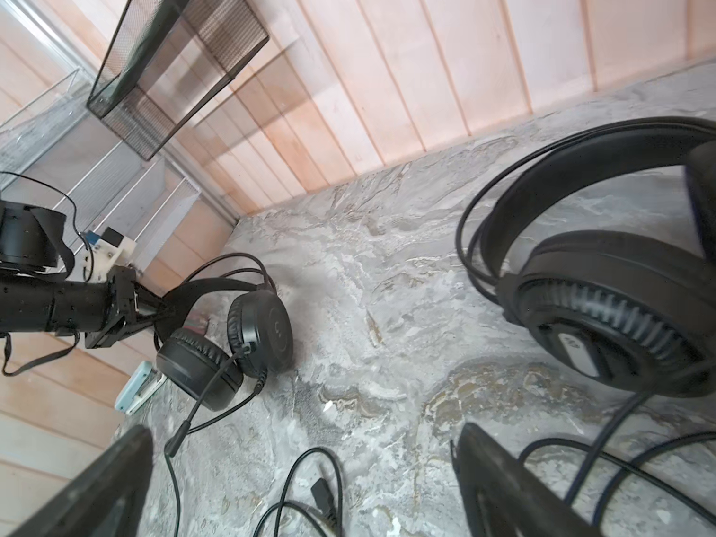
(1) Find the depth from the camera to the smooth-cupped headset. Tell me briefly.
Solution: That's 12.8in.
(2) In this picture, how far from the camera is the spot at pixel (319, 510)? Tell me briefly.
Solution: Somewhere near 11.3in.
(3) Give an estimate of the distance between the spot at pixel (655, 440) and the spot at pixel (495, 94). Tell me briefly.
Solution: Close to 15.7in.
